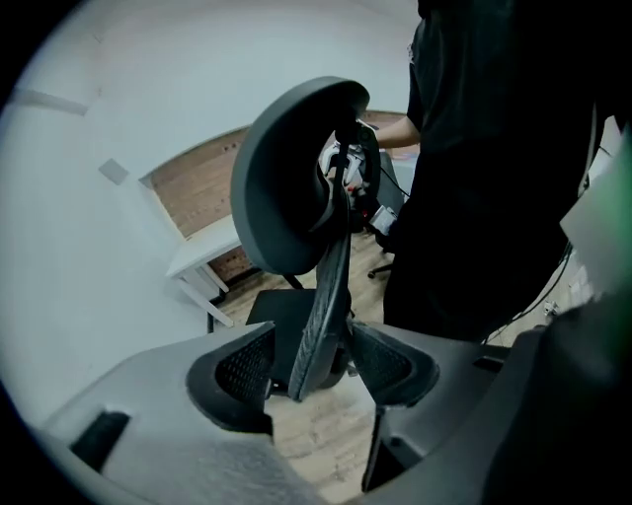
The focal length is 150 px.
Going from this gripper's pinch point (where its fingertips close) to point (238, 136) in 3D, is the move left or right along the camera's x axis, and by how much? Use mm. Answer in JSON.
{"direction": "left", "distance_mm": 682}

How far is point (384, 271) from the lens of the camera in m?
1.34

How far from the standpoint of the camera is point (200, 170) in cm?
98.6

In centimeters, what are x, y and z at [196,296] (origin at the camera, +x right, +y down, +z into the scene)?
(-91.7, 35.0, 91.7)

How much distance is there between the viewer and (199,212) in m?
1.14

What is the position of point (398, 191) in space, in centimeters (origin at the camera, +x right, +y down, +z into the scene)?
(64.7, -46.8, 105.6)

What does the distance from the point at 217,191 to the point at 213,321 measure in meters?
1.29

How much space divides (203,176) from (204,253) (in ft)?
2.48

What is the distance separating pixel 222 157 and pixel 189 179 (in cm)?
34.8

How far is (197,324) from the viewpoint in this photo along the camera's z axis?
1.05m

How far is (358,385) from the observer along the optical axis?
0.71 meters

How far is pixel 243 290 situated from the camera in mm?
1572

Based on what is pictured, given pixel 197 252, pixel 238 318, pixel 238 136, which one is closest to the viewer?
pixel 197 252

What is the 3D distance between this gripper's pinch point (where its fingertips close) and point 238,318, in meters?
1.56

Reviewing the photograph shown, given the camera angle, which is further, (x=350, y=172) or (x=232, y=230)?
(x=232, y=230)

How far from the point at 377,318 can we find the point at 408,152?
251.7cm

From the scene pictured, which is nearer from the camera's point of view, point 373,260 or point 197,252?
point 197,252

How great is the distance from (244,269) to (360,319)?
54.15 inches

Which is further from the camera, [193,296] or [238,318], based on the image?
[238,318]

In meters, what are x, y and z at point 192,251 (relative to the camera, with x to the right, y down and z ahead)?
(-0.899, 0.005, 0.885)

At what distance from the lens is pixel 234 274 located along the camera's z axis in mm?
1621

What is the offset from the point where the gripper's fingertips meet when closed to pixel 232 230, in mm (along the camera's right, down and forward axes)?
(-608, -196, 857)

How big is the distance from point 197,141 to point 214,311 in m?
1.38

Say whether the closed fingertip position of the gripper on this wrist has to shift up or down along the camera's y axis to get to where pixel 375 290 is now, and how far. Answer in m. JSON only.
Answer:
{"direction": "down", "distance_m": 0.294}

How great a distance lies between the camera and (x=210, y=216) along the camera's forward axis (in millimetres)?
1206

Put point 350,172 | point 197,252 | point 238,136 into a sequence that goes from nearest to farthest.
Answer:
1. point 350,172
2. point 197,252
3. point 238,136

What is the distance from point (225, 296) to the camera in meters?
1.54
